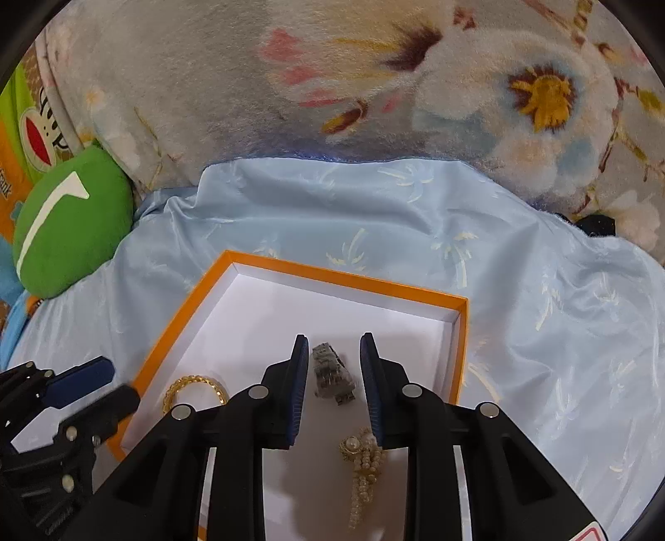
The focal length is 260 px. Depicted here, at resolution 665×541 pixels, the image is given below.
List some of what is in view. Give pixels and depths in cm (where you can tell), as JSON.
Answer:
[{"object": "blue cloth", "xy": [540, 333], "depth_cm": 14.3}, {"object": "gold bracelet", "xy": [195, 384]}, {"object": "green cushion", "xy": [71, 232]}, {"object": "silver watch", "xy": [333, 373], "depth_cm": 15.3}]

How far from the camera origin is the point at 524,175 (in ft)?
0.64

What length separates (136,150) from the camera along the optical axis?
292 millimetres

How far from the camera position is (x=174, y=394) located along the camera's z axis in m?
0.16

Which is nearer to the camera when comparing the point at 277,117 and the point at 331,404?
the point at 331,404

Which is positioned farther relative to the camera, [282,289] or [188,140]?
[188,140]

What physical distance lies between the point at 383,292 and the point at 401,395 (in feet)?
0.36

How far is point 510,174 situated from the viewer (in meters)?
0.20

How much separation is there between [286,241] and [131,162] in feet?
1.18

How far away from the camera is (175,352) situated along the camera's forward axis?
178 millimetres

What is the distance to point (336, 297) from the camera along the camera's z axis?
205mm

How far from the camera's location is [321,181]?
22.5 centimetres

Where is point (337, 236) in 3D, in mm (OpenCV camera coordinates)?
(3, -39, 231)

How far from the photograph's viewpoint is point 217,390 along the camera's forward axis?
162 millimetres

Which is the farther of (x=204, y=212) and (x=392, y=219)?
(x=204, y=212)

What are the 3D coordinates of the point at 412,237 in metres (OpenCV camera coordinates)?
(0.067, -0.036, 0.210)

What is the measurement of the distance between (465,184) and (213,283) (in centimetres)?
24.1

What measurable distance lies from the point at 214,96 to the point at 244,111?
0.142 feet
